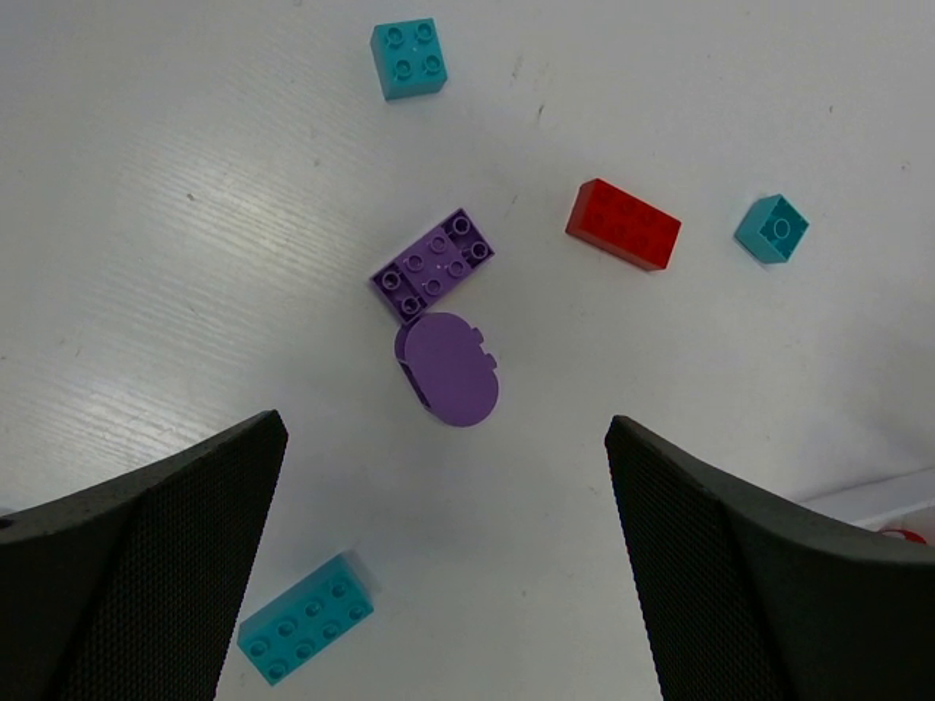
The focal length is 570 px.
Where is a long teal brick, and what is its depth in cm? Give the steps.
Location: (306, 638)
Edges: (287, 590), (327, 644)
Size in the image = sqrt((327 - 287)^2 + (644 - 590)^2) = 67 px
True size: about 3.5 cm
Depth = focal length * true size / size in the image = 570 * 3.5 / 67 = 29.8 cm
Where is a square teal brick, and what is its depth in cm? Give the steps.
Location: (411, 57)
Edges: (376, 65), (441, 52)
Size in the image = sqrt((441 - 376)^2 + (65 - 52)^2) = 66 px
True size: about 3.4 cm
Depth = focal length * true size / size in the image = 570 * 3.4 / 66 = 29.4 cm
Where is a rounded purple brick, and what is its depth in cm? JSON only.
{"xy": [450, 368], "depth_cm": 29.5}
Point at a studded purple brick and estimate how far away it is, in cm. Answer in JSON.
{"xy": [439, 263], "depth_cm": 30.1}
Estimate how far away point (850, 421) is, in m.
0.418
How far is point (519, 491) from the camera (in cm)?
34.4
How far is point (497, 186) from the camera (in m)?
0.326
